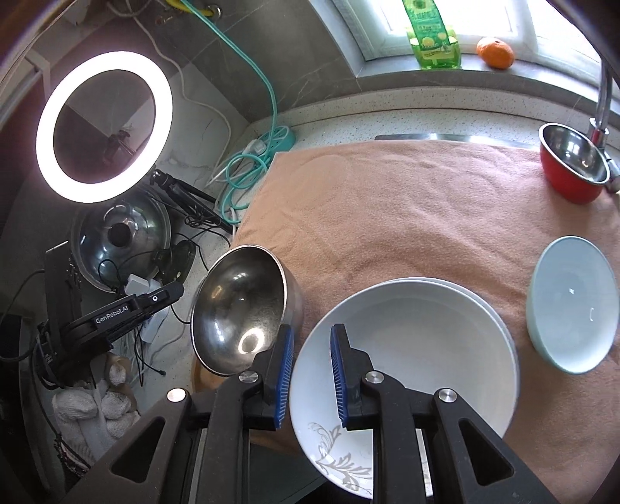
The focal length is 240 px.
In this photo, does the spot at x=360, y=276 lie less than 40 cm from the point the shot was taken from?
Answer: Yes
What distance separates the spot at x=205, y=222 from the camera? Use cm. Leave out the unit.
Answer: 43.5
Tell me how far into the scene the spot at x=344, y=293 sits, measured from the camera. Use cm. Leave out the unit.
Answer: 26.1
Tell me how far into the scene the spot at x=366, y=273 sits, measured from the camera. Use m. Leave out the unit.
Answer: 0.257
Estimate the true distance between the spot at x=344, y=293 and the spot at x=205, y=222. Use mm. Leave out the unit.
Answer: 323
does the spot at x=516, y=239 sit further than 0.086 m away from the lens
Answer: Yes
